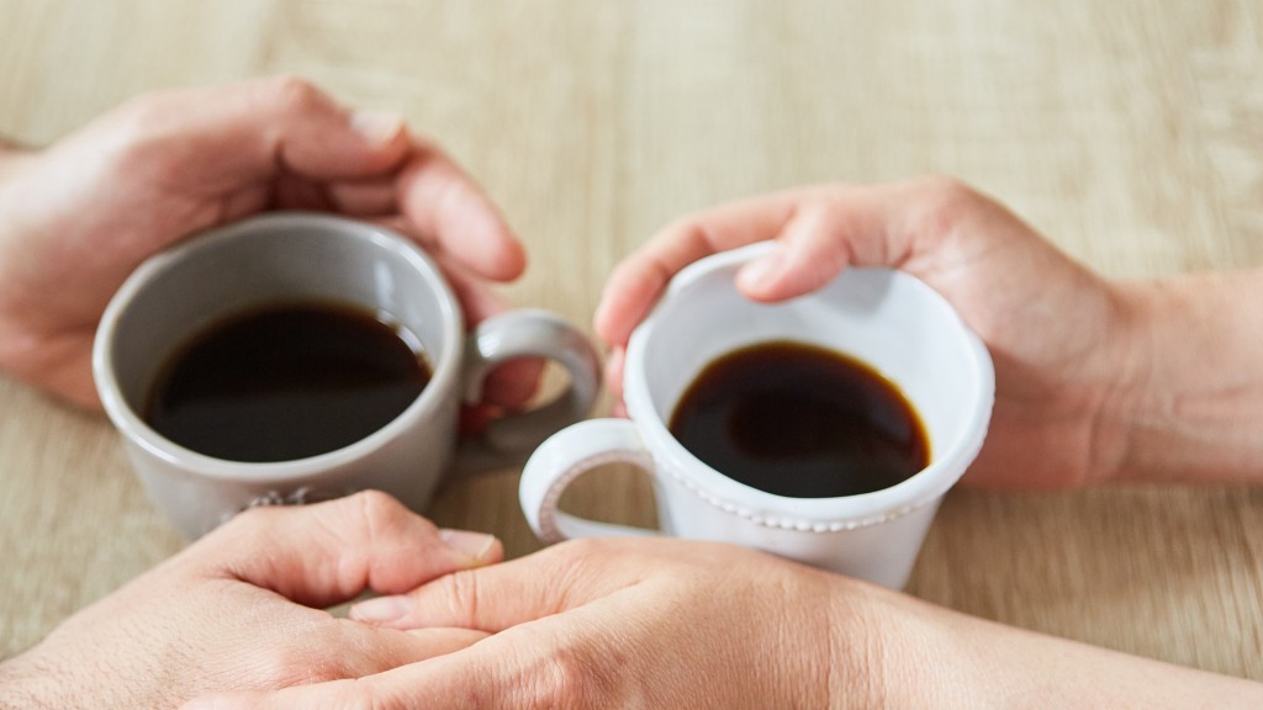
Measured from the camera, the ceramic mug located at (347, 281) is 44.8 centimeters away.
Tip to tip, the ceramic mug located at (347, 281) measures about 12.0 centimeters.
